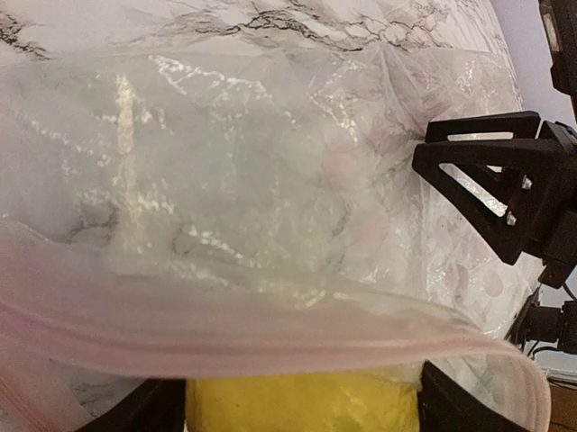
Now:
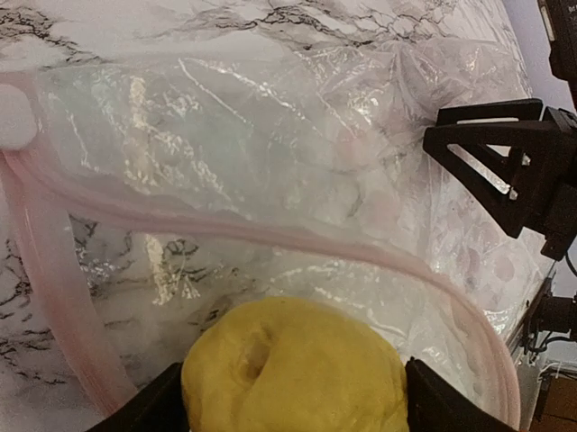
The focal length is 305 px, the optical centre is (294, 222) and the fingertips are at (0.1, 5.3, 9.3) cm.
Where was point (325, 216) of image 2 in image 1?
[308, 237]
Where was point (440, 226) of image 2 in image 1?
[429, 245]
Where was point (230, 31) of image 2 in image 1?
[210, 36]
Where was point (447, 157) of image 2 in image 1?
[439, 176]
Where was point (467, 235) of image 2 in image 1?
[456, 251]
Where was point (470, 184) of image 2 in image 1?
[463, 206]
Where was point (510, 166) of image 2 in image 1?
[505, 184]
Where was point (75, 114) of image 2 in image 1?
[38, 122]
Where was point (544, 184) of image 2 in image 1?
[545, 209]
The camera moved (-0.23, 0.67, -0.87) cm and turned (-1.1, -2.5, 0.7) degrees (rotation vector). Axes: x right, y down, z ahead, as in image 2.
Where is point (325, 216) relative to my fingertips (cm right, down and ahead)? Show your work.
Match in image 1: (308, 237)
Lens distortion: small
Without the rotation = (308, 237) rotated by (1.1, 2.5, -0.7) degrees = (322, 231)
Shift in y = 231 - 216 = 15 px
Pixels from centre = 231 - 222 = 9 px
Depth = (focal length · move down - pixels from centre · move ahead) / shift = (305 · 0.67 - 9 · (-0.87)) / 15 = (204.35 - (-7.83)) / 15 = 212.18 / 15 = 14.1 cm
Right of the camera = (x - centre x) · depth / focal length = (325 - 294) · 14.1 / 305 = 1.4 cm
Down from the camera = (y - centre y) · depth / focal length = (216 - 222) · 14.1 / 305 = -0.3 cm
From the fingertips = (right, down, depth) - fingertips = (1.4, -0.3, 14.1) - (0.1, 5.3, 9.3) = (1.3, -5.6, 4.8) cm
Is that point where the fingertips would close? no
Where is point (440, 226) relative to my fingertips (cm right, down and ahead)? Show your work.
Match in image 1: (429, 245)
Lens distortion: too large to triangulate
Estimated depth ≈ 19.7 cm
Right of the camera ≈ 10.3 cm
Down from the camera ≈ 0.3 cm
From the fingertips = (right, down, depth) - fingertips = (10.3, 0.3, 19.7) - (0.1, 5.3, 9.3) = (10.2, -5.0, 10.4) cm
Is that point where the fingertips would close? no
